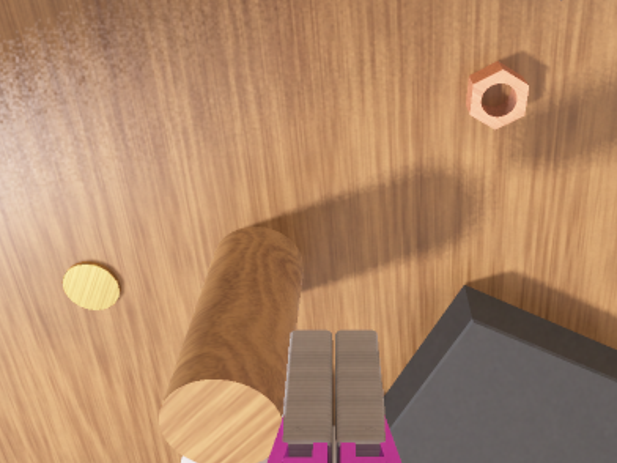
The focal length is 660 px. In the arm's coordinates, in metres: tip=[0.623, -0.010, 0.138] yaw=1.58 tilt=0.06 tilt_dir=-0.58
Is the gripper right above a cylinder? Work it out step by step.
Cylinder: at (236, 353)
Spot straight below the gripper: (340, 208)
Error right in the image ≈ -0.025 m
Error up in the image ≈ -0.008 m
Image right, in the arm's axes = (cos(yaw), sin(yaw)) = (cos(1.58), sin(1.58)) = (-0.009, 1.000)
Image up, in the arm's axes = (-sin(yaw), cos(yaw)) = (-1.000, -0.009)
Move = error right × image right + error up × image up = -0.025 × (-0.009, 1.000) + (-0.008) × (-1.000, -0.009) = (0.008, -0.025) m
Goal = tip + move = (0.623, -0.010) + (0.008, -0.025) = (0.631, -0.035) m
Length of the move = √(0.008² + (-0.025)²) = 0.026 m
Lined up (within 0.02 m)? 0.026 ≥ 0.02, so no
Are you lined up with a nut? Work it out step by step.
Nut: at (502, 111)
Spot straight below the gripper: (340, 208)
Error right in the image ≈ 0.048 m
Error up in the image ≈ 0.037 m
Image right, in the arm's axes = (cos(yaw), sin(yaw)) = (cos(1.58), sin(1.58)) = (-0.009, 1.000)
Image up, in the arm's axes = (-sin(yaw), cos(yaw)) = (-1.000, -0.009)
Move = error right × image right + error up × image up = 0.048 × (-0.009, 1.000) + 0.037 × (-1.000, -0.009) = (-0.037, 0.048) m
Goal = tip + move = (0.623, -0.010) + (-0.037, 0.048) = (0.586, 0.038) m
Length of the move = √((-0.037)² + 0.048²) = 0.061 m
Lined up (within 0.02 m)? 0.061 ≥ 0.02, so no
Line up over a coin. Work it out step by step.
Coin: at (92, 285)
Spot straight below the gripper: (340, 208)
Error right in the image ≈ -0.089 m
Error up in the image ≈ -0.032 m
Image right, in the arm's axes = (cos(yaw), sin(yaw)) = (cos(1.58), sin(1.58)) = (-0.009, 1.000)
Image up, in the arm's axes = (-sin(yaw), cos(yaw)) = (-1.000, -0.009)
Move = error right × image right + error up × image up = -0.089 × (-0.009, 1.000) + (-0.032) × (-1.000, -0.009) = (0.033, -0.089) m
Goal = tip + move = (0.623, -0.010) + (0.033, -0.089) = (0.656, -0.099) m
Length of the move = √(0.033² + (-0.089)²) = 0.095 m
Already lined up (within 0.02 m)? 0.095 ≥ 0.02, so no
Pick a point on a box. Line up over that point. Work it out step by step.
Box: at (517, 421)
Spot straight below the gripper: (340, 208)
Error right in the image ≈ 0.064 m
Error up in the image ≈ -0.076 m
Image right, in the arm's axes = (cos(yaw), sin(yaw)) = (cos(1.58), sin(1.58)) = (-0.009, 1.000)
Image up, in the arm's axes = (-sin(yaw), cos(yaw)) = (-1.000, -0.009)
Move = error right × image right + error up × image up = 0.064 × (-0.009, 1.000) + (-0.076) × (-1.000, -0.009) = (0.075, 0.065) m
Goal = tip + move = (0.623, -0.010) + (0.075, 0.065) = (0.698, 0.055) m
Length of the move = √(0.075² + 0.065²) = 0.099 m
Already lined up (within 0.02 m)? 0.099 ≥ 0.02, so no
